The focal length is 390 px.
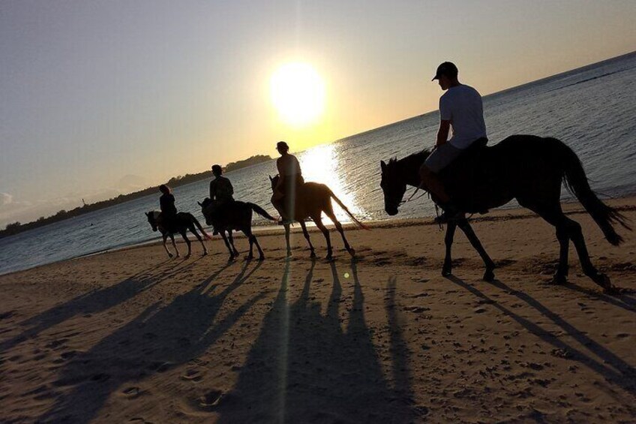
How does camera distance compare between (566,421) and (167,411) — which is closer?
(566,421)

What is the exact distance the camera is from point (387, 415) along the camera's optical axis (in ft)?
11.7

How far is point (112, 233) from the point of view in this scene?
47.4 m

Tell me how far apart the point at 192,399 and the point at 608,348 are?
4.47m

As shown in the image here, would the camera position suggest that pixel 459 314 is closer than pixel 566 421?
No

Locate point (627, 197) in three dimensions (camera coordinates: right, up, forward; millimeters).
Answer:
(9288, 428, 11820)

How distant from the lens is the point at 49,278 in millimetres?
18109

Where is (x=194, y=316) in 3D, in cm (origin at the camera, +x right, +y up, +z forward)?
(-240, -202, 764)

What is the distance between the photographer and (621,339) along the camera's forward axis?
4156mm

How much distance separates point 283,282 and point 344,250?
3359 millimetres

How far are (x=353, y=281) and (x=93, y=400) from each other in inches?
202

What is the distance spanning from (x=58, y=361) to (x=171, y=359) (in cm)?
225

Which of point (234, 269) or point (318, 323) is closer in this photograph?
point (318, 323)

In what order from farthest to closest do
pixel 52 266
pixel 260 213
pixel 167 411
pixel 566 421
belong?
pixel 52 266 → pixel 260 213 → pixel 167 411 → pixel 566 421

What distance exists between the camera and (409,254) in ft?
33.2

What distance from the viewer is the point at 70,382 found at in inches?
217

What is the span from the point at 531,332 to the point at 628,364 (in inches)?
42.1

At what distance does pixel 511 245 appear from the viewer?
9016mm

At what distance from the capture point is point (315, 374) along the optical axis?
4.59 meters

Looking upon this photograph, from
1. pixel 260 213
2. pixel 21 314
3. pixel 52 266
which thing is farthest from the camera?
pixel 52 266

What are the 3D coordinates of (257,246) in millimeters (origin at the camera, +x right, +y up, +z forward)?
(-2031, -1160, 13242)

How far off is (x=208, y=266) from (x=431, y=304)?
940 centimetres

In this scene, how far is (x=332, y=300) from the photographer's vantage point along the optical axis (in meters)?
7.27
